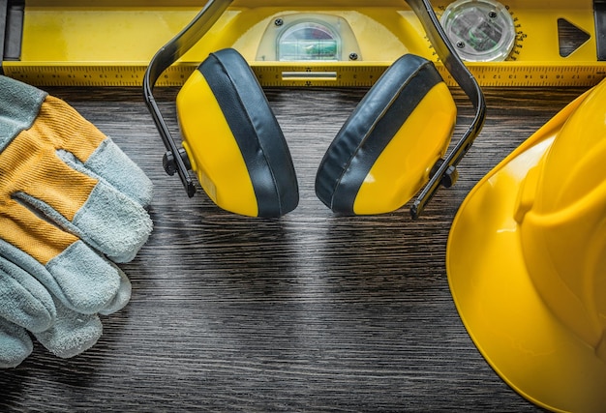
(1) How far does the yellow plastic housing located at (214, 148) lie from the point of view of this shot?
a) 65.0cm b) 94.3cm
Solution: a
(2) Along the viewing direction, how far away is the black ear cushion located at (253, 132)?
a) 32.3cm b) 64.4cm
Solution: b
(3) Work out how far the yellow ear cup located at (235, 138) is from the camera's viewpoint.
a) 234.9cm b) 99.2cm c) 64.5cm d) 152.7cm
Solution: c
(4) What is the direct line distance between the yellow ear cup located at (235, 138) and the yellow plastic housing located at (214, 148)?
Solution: 1.5cm
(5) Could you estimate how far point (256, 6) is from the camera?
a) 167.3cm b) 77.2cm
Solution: b
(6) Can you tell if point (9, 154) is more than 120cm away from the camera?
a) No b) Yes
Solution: a
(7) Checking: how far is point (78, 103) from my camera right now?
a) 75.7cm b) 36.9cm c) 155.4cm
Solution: a
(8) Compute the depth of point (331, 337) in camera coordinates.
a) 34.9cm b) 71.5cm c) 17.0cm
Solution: b
